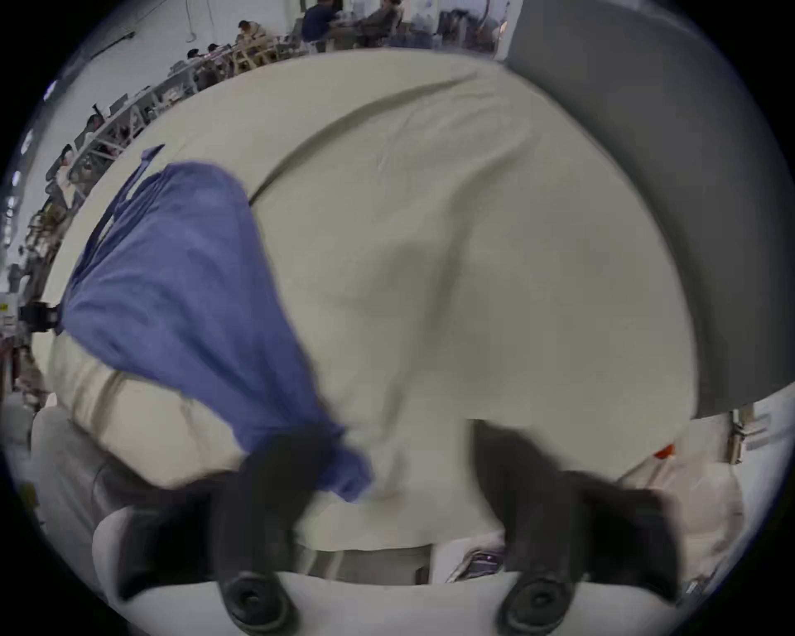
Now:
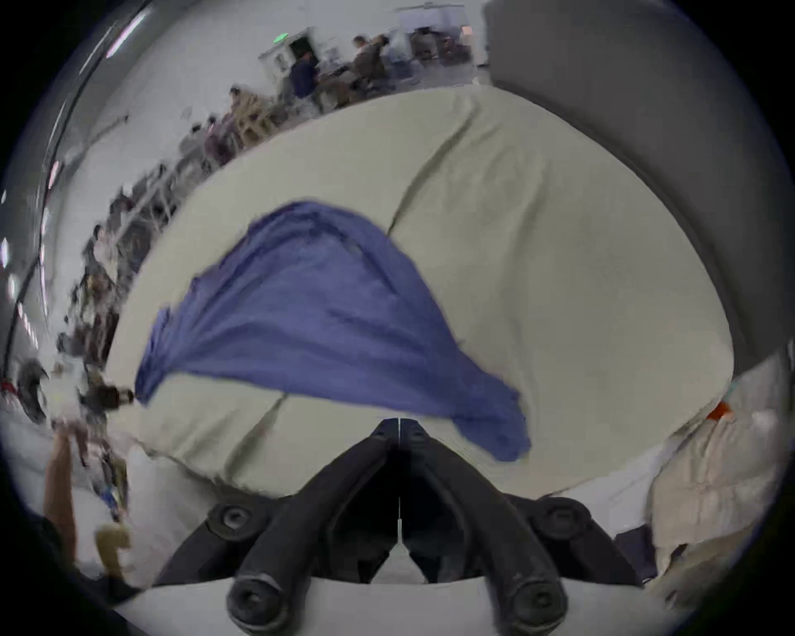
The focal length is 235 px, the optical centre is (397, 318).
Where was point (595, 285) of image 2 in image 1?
[549, 274]
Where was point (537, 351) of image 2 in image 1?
[446, 342]
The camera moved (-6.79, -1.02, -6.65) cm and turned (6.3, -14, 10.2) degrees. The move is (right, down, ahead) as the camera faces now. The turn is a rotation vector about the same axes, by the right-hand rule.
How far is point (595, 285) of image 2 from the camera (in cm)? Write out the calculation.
In image 1: (549, 274)
Lens distortion: too large to triangulate
Depth ≈ 23.0 cm
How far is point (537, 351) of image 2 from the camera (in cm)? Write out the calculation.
In image 1: (446, 342)
Lens distortion: too large to triangulate
Depth ≈ 22.0 cm
